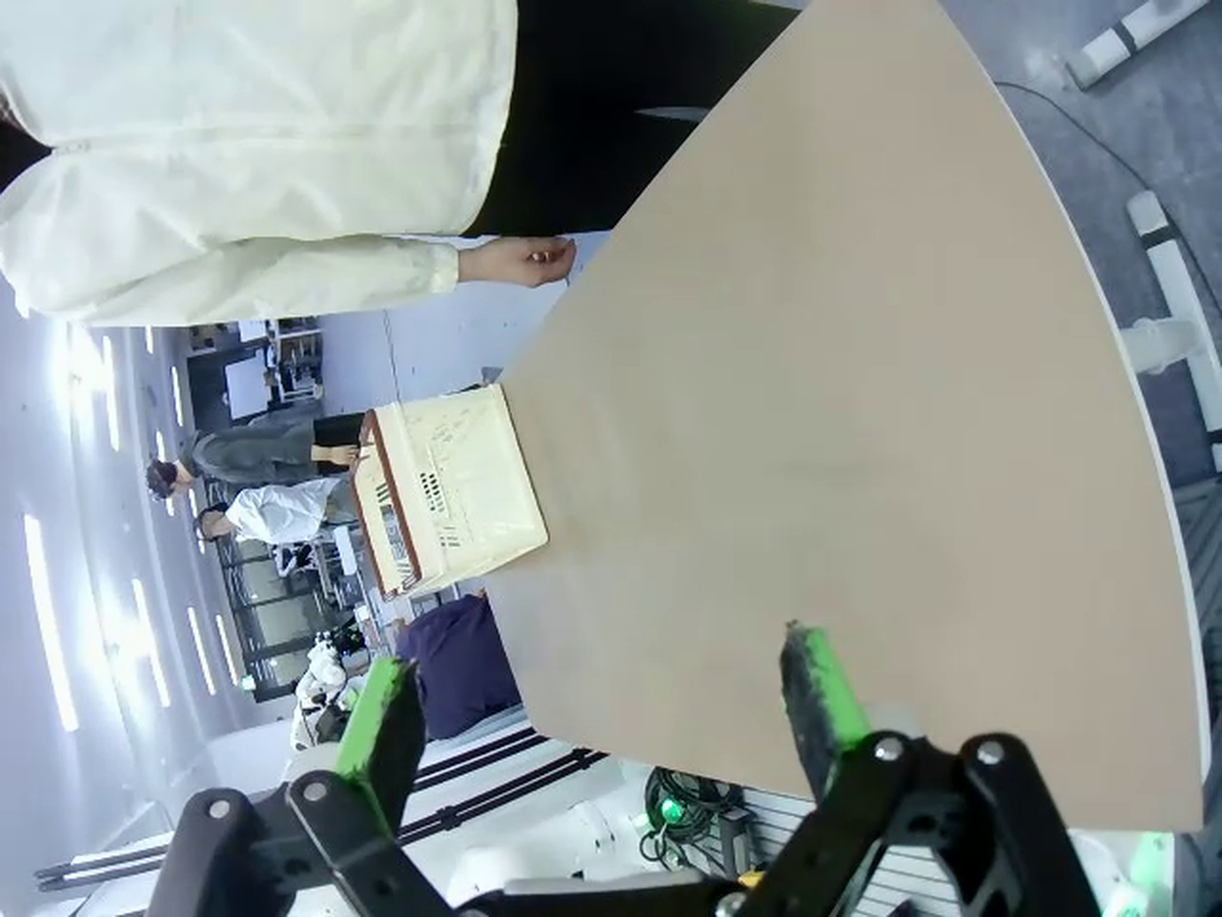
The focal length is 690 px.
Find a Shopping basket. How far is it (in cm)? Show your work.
Position in the image: (449, 490)
Edges: (415, 402), (470, 575)
Apparent span = √((470 − 415)² + (575 − 402)²) = 182 px
Physical span ≈ 26.2 cm
Distance = focal length × physical span / apparent span = 690 × 26.2 / 182 = 99.3 cm
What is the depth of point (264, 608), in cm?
632.2
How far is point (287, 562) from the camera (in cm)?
672.4
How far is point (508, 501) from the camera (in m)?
0.994
